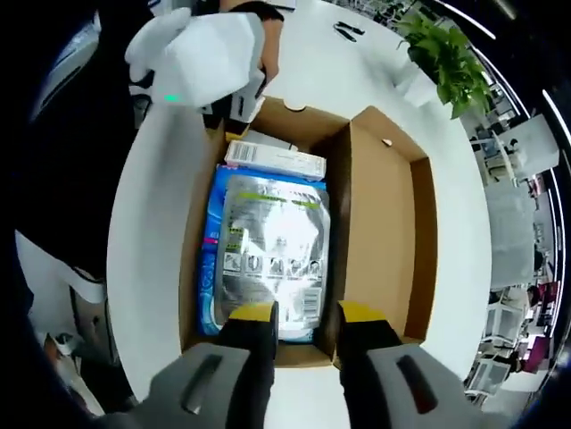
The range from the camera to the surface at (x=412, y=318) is 22cm.
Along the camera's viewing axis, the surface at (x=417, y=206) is 27cm out.
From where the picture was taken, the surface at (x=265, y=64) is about 13cm away.
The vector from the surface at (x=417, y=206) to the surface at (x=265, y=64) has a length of 30cm.
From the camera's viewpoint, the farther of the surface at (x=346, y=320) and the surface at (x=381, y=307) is the surface at (x=381, y=307).
